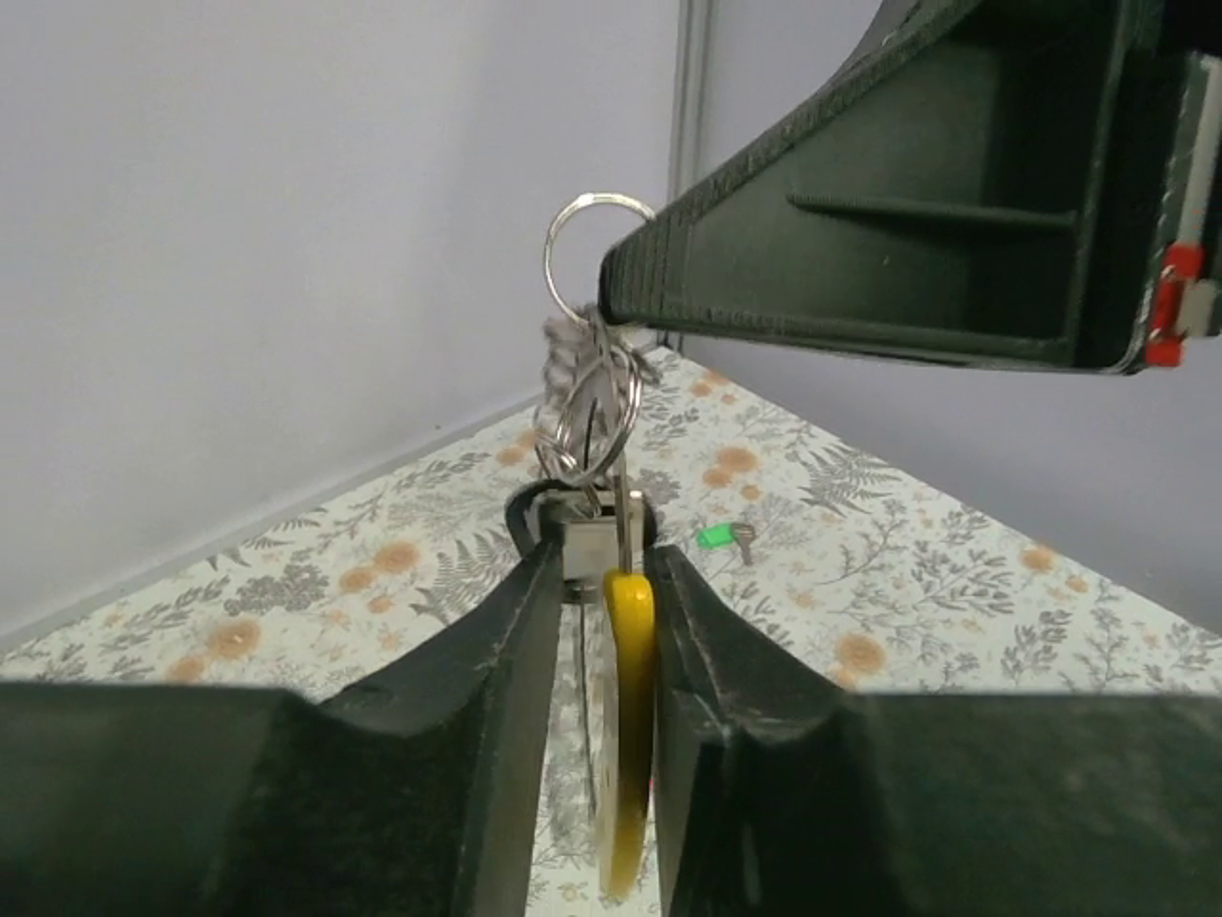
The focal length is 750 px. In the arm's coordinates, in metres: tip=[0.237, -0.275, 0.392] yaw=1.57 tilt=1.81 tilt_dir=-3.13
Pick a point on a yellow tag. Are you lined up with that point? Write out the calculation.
Yellow tag: pixel (631, 654)
Going straight down, the gripper lands at: (596, 561)
Error right in the image ≈ 0.005 m
Error up in the image ≈ -0.035 m
Image right, in the arm's axes = (cos(yaw), sin(yaw)) = (cos(1.57), sin(1.57)) = (0.001, 1.000)
Image up, in the arm's axes = (-sin(yaw), cos(yaw)) = (-1.000, 0.001)
Move = error right · image right + error up · image up = 0.005 · (0.001, 1.000) + (-0.035) · (-1.000, 0.001) = (0.035, 0.005) m
New position = tip + move = (0.237, -0.275) + (0.035, 0.005) = (0.272, -0.270) m
Distance to move = √(0.035² + 0.005²) = 0.035 m
Lined up (within 0.02 m)? 0.035 ≥ 0.02, so no
